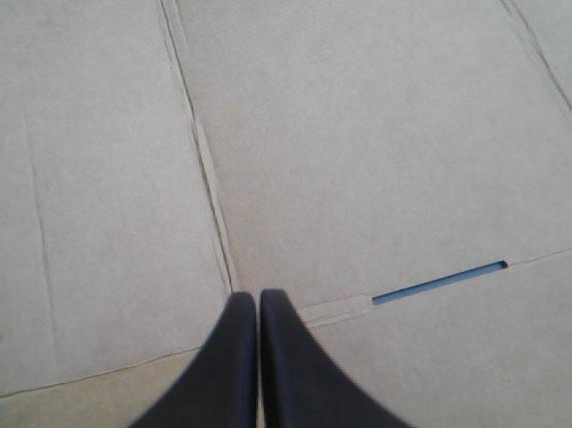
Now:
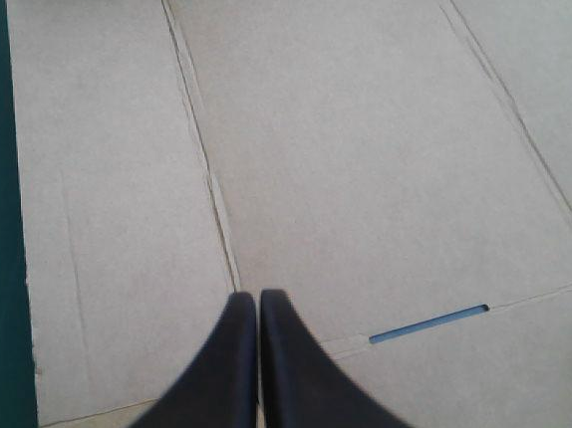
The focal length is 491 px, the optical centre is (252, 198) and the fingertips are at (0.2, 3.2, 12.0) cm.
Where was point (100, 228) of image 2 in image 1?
[69, 179]
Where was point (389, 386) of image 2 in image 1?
[394, 352]
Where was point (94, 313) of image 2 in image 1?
[61, 271]
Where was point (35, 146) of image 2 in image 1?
out of view
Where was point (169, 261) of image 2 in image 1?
[148, 216]
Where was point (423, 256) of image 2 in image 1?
[432, 208]
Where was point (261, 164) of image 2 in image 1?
[252, 111]
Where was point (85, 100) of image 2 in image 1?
[53, 38]
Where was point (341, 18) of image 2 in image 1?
out of view
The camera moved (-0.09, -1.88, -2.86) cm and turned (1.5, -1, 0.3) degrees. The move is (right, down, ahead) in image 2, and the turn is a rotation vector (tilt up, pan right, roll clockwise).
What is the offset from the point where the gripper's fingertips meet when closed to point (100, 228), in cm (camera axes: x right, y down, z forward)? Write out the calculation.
In image 1: (69, 179)
Lens distortion: small
Without the rotation = (69, 179) rotated by (-1.5, 1, -0.3) degrees = (79, 193)
Disparity in y = 193 - 228 = -35 px
Pixels from centre = 193 - 198 = -5 px
Depth = (focal length × move down - pixels from centre × move ahead) / disparity = (491 × (-1.88) - (-5) × (-2.86)) / (-35) = (-923.08 - 14.3) / (-35) = -937.38 / (-35) = 26.8 cm
Right of the camera = (x - centre x) × depth / focal length = (100 - 252) × 26.8 / 491 = -8.3 cm
Down from the camera = (y - centre y) × depth / focal length = (228 - 198) × 26.8 / 491 = 1.6 cm
Offset = (right, down, depth) - fingertips = (-8.3, 1.6, 26.8) - (0.2, 3.2, 12.0) = (-8.5, -1.6, 14.8) cm
Would closing now pinch that exact spot? no
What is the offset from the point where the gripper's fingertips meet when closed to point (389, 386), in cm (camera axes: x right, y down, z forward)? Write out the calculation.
In image 1: (394, 352)
Lens distortion: small
Without the rotation = (394, 352) rotated by (-1.5, 1, -0.3) degrees = (405, 366)
Disparity in y = 366 - 386 = -20 px
Pixels from centre = 366 - 198 = 168 px
Depth = (focal length × move down - pixels from centre × move ahead) / disparity = (491 × (-1.88) - 168 × (-2.86)) / (-20) = (-923.08 - (-480.48)) / (-20) = -442.6 / (-20) = 22.1 cm
Right of the camera = (x - centre x) × depth / focal length = (389 - 252) × 22.1 / 491 = 6.2 cm
Down from the camera = (y - centre y) × depth / focal length = (386 - 198) × 22.1 / 491 = 8.5 cm
Offset = (right, down, depth) - fingertips = (6.2, 8.5, 22.1) - (0.2, 3.2, 12.0) = (6.0, 5.3, 10.1) cm
Would closing now pinch that exact spot? no
